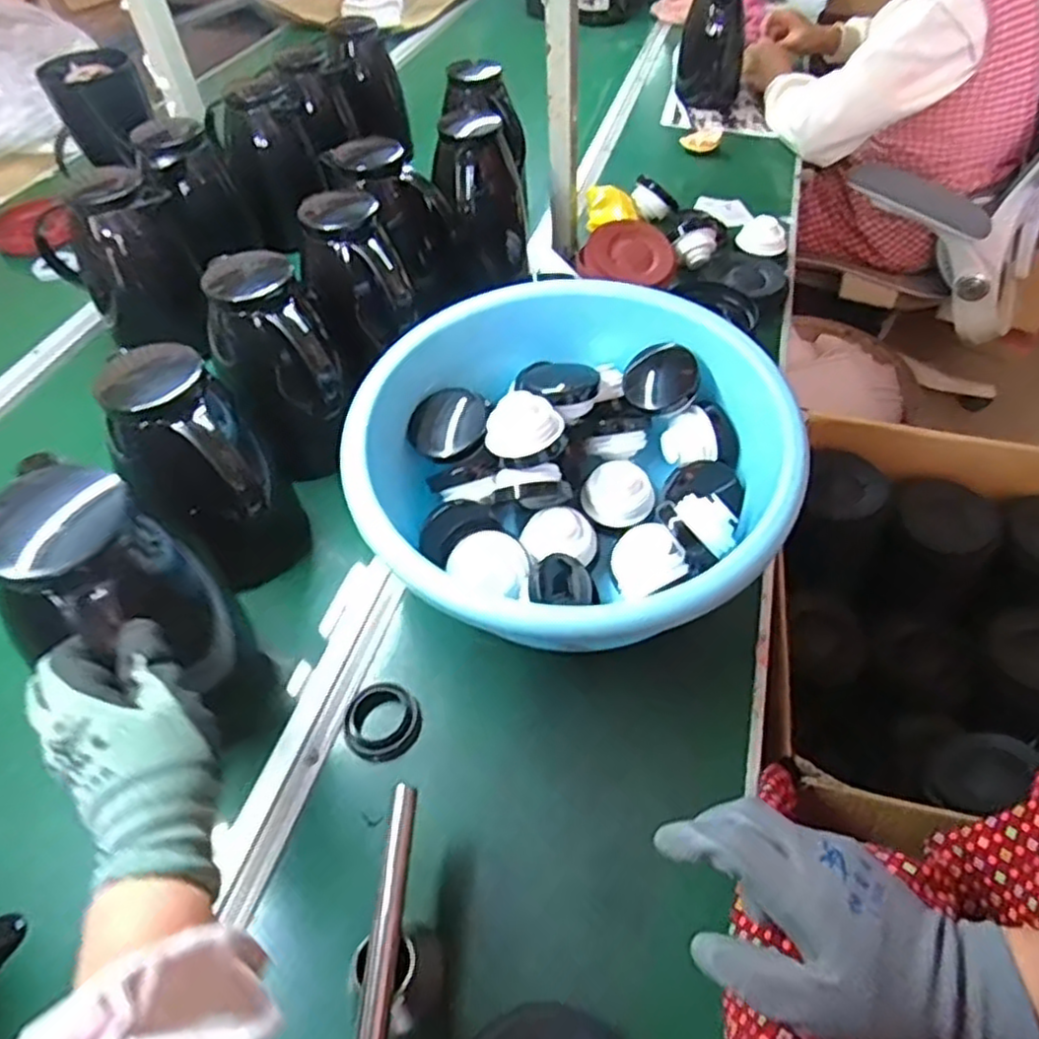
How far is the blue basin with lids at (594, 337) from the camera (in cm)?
66.1
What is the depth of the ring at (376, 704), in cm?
56.6
